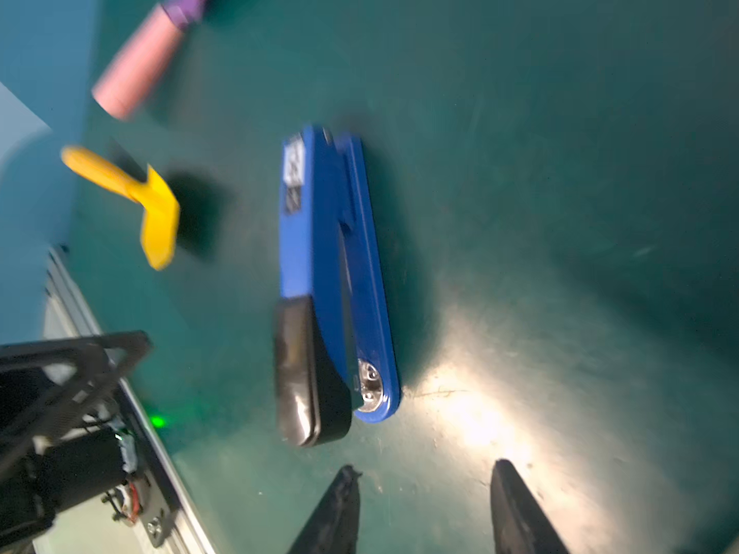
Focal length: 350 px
Prompt: If this photo were turned upside down, would the blue stapler show up to the left or right of the pink handle?
Options: left | right
Response: left

Prompt: Would cropping away the right half of the photo leave the pink handle in it?
Options: yes | no
Response: yes

Prompt: Suppose a haze effect is added that grows stronger toward the bottom of the picture; which of the pink handle or the blue stapler looks hazier?
Options: the blue stapler | the pink handle
Response: the blue stapler

Prompt: If you swept your eyes up from the bottom edge of the picture, which of the pink handle or the blue stapler would you come to first?
Options: the blue stapler | the pink handle
Response: the blue stapler

